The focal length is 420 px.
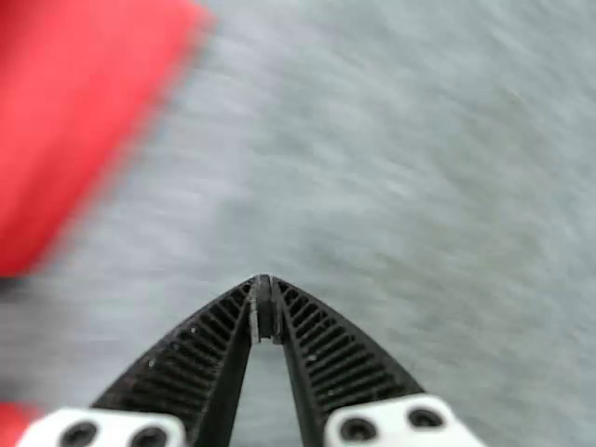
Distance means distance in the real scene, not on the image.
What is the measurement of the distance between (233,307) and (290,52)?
3.92 inches

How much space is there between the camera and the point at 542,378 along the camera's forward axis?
18.1 centimetres

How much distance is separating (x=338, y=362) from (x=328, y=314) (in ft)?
0.05

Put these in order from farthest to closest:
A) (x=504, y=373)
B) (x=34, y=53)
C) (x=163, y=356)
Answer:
(x=504, y=373) → (x=34, y=53) → (x=163, y=356)

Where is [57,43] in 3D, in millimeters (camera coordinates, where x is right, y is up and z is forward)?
(-79, 60, 146)

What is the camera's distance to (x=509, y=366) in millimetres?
179

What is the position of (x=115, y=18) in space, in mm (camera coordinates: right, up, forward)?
(-60, 69, 147)

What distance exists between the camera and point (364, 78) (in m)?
0.17

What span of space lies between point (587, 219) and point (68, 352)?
0.21m

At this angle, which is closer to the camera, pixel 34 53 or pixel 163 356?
pixel 163 356

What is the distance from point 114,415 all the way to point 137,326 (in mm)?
89

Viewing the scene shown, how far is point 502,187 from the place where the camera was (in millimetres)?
177

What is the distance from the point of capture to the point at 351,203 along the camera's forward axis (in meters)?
0.17

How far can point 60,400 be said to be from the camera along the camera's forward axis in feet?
0.51

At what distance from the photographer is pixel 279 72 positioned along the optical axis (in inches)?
6.32

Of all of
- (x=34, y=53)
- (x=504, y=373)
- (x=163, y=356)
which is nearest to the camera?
(x=163, y=356)

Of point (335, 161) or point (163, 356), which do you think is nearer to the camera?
point (163, 356)

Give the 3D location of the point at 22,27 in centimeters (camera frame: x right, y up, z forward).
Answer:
(-9.0, 6.5, 14.4)

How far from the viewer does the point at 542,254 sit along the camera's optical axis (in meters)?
0.18

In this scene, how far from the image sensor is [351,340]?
0.10 metres

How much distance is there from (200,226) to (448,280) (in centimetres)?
10.4

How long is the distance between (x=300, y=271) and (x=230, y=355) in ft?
0.24
